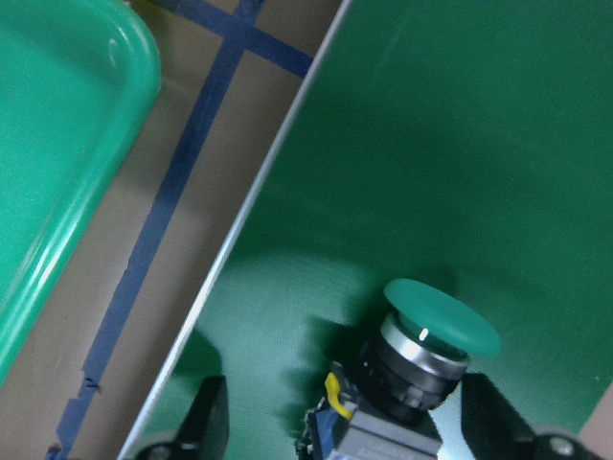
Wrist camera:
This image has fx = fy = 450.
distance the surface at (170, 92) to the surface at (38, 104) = 5 cm
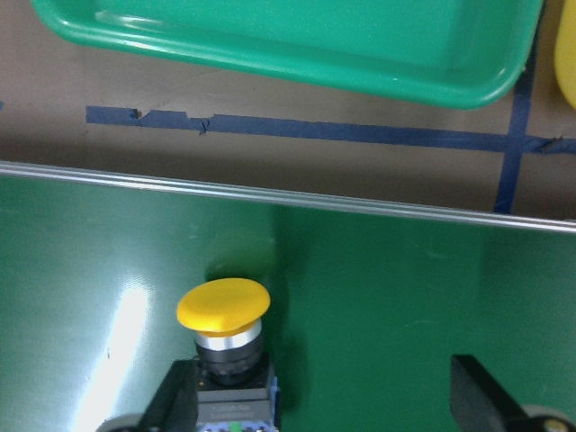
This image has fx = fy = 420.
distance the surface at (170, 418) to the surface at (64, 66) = 21 cm
